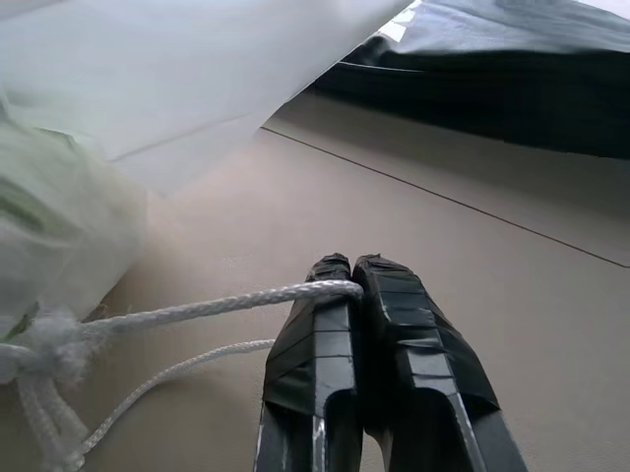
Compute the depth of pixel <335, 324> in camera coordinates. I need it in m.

Pixel <335, 324> sits about 0.06 metres away.

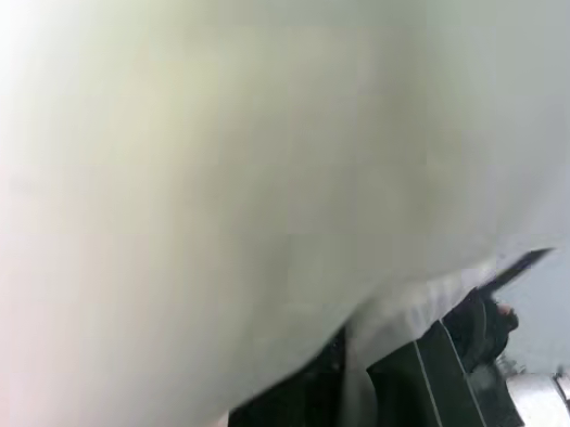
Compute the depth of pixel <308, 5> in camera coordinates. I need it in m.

Pixel <308, 5> sits about 0.09 metres away.

